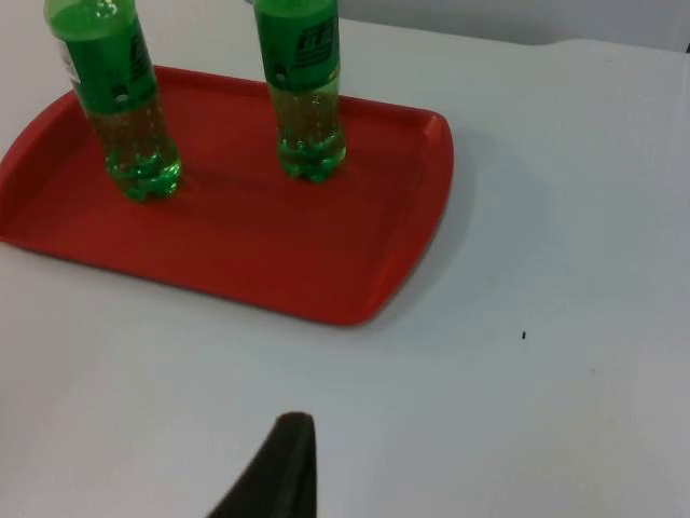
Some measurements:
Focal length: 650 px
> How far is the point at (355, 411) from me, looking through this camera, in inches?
Its depth is about 16.9 in.
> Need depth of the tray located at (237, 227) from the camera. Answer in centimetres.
About 54.4 cm from the camera.
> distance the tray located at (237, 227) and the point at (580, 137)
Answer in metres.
Roughly 0.322 m in a straight line.
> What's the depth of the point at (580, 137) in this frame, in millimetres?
I'd say 605 mm.
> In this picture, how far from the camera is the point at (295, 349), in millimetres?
Looks like 464 mm.
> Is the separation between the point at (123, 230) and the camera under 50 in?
Yes.
